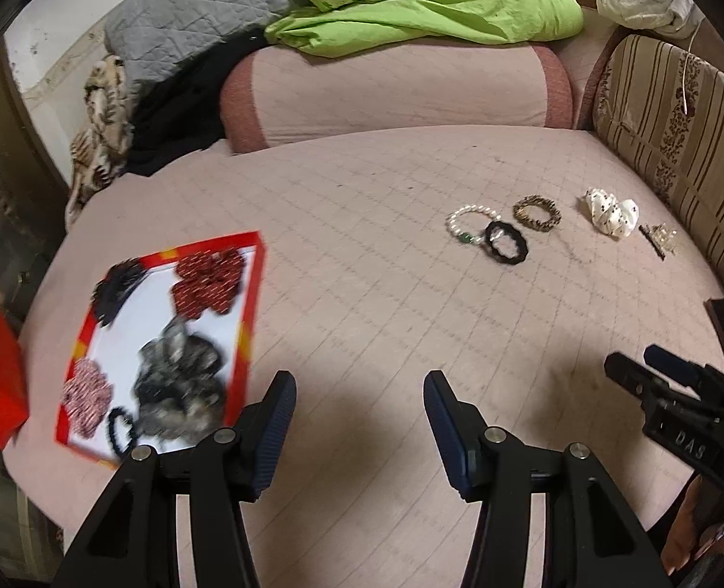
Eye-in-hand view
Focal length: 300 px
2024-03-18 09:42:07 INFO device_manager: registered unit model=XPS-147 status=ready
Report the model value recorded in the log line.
The model recorded in the log line is XPS-147.

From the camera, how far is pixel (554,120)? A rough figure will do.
The range from the camera to pixel (554,120) is 492 millimeters.

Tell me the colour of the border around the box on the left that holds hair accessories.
The border is mostly red, with some yellow patches.

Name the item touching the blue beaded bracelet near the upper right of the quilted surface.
The beaded bracelet is mostly white, not blue, and a black ring-shaped band is touching it.

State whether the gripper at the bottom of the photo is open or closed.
It is open.

